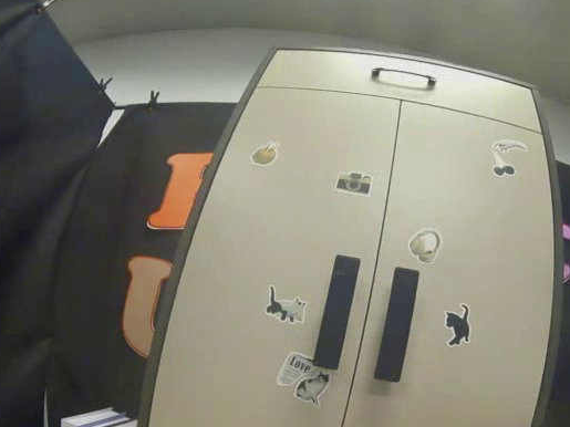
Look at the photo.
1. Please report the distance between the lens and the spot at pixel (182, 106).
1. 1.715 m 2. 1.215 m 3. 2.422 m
2.
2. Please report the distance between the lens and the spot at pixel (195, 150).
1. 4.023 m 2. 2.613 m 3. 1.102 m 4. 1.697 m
3.
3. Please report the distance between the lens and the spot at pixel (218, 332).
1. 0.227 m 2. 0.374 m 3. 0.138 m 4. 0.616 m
2.
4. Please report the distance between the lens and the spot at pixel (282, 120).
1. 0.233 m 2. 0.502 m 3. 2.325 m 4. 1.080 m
2.
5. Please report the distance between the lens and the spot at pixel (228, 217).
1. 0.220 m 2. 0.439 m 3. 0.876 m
2.
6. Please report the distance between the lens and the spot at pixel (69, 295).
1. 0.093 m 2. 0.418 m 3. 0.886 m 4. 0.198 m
3.
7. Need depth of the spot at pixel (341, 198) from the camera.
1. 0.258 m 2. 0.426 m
2.
